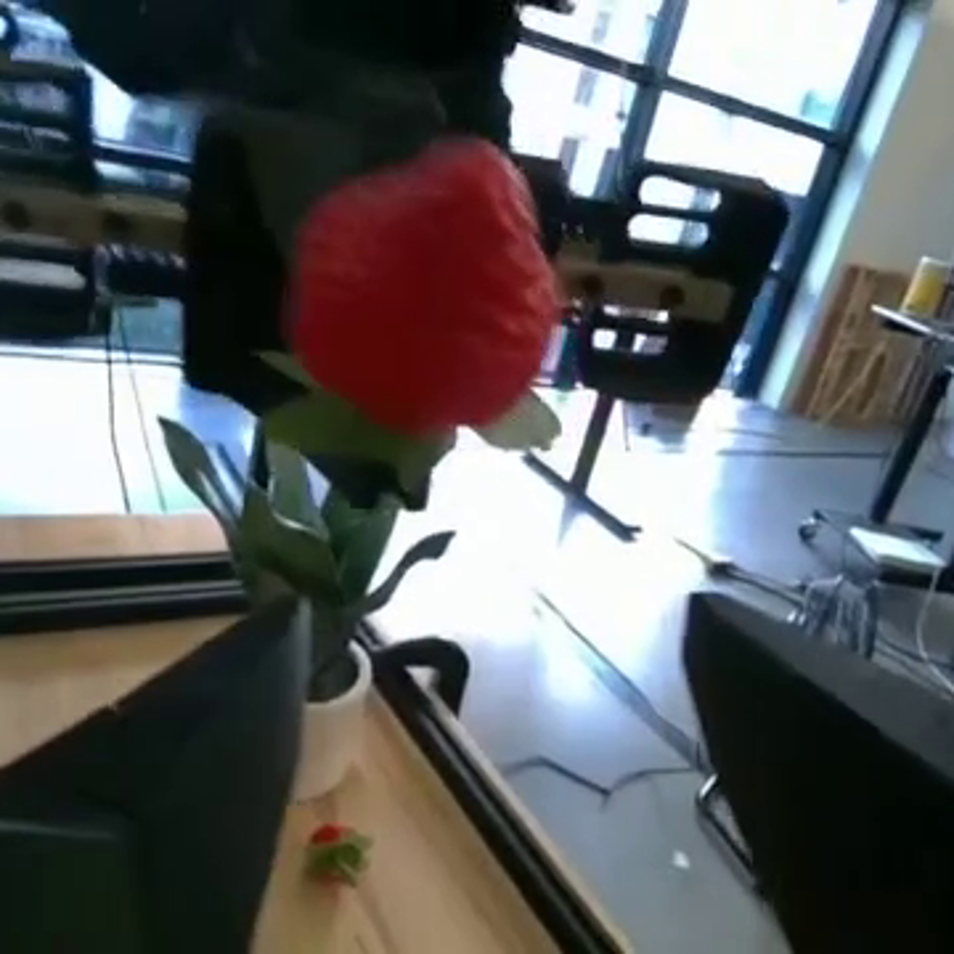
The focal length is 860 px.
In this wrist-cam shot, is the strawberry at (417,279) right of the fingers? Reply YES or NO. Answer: NO
